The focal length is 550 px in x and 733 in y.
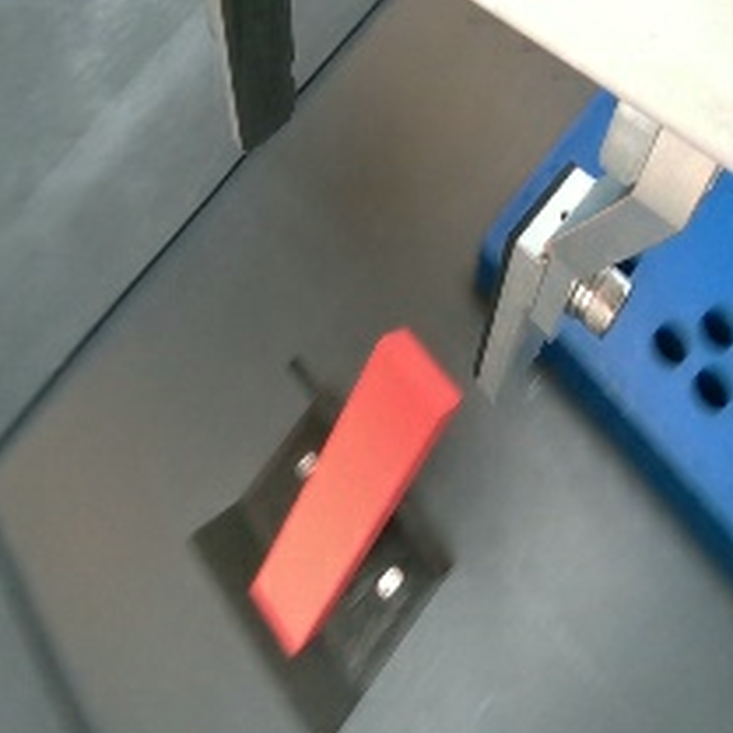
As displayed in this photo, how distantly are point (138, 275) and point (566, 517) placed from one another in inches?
12.92

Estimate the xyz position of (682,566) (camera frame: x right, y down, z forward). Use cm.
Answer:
(18.4, 8.8, 33.0)

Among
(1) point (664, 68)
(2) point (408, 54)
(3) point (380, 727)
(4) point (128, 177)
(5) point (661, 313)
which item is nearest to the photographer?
(1) point (664, 68)

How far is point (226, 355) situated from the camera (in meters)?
0.392

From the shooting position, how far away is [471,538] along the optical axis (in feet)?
1.140

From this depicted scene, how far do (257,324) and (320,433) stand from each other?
0.080 metres

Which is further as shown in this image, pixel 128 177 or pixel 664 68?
pixel 128 177

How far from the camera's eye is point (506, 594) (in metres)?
0.338

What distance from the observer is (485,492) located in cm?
35.2

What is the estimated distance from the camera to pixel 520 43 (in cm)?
41.4

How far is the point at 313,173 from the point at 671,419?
0.880ft

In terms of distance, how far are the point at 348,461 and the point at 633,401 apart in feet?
0.515

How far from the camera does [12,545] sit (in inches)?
15.12

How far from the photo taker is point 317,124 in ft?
1.384

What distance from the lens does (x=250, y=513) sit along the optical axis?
0.360 m

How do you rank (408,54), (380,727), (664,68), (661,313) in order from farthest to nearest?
(408,54) > (380,727) > (661,313) > (664,68)

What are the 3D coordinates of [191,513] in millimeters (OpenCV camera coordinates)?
(-120, 75, 372)

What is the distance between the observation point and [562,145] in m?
0.339

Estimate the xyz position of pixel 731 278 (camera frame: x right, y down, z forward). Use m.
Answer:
(0.203, -0.037, 0.310)

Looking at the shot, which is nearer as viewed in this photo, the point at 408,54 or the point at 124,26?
the point at 124,26

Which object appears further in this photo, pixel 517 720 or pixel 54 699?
pixel 54 699

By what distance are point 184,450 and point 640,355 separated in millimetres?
293

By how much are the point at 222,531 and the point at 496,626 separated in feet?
0.566
